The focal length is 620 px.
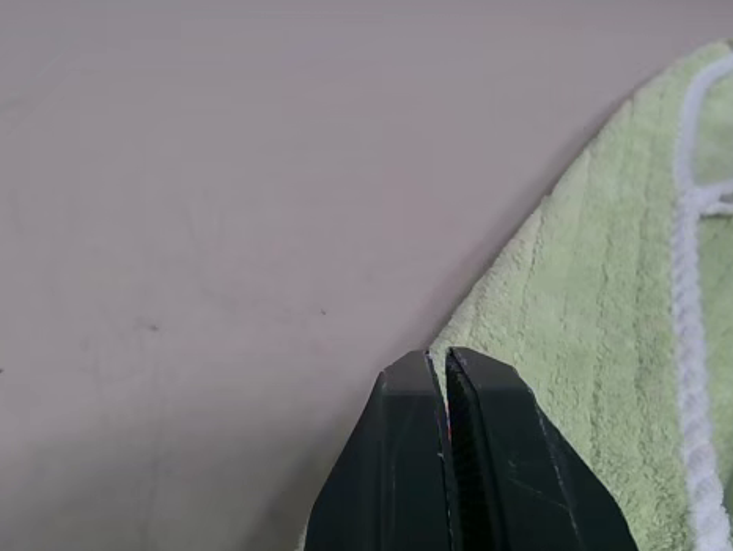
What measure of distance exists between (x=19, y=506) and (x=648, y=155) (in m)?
0.268

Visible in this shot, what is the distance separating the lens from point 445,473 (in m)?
0.067

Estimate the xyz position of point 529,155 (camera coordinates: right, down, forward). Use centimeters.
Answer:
(7.2, -5.3, 27.9)

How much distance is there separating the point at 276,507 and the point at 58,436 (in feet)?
0.183

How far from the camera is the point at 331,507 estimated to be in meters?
0.064

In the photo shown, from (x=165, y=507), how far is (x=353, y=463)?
3.30 inches

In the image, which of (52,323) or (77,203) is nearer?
(52,323)

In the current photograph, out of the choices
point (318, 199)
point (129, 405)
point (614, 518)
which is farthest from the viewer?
point (318, 199)

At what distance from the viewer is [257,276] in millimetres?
198

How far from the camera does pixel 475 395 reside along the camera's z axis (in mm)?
78

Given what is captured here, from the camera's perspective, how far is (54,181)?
0.232 meters

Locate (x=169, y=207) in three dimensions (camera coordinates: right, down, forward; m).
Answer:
(-0.070, -0.024, 0.224)

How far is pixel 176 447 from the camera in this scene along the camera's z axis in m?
0.147

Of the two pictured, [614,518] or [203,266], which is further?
[203,266]

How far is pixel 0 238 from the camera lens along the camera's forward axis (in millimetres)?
204

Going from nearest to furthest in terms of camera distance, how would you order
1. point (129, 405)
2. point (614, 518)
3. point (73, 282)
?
point (614, 518) → point (129, 405) → point (73, 282)

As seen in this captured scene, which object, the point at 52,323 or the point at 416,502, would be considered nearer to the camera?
the point at 416,502

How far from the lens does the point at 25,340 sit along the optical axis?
171 mm

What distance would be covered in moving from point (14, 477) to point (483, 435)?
0.384 ft

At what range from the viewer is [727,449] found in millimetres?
153

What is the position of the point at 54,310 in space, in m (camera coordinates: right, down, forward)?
(-0.090, 0.010, 0.180)

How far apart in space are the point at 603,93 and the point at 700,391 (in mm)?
225
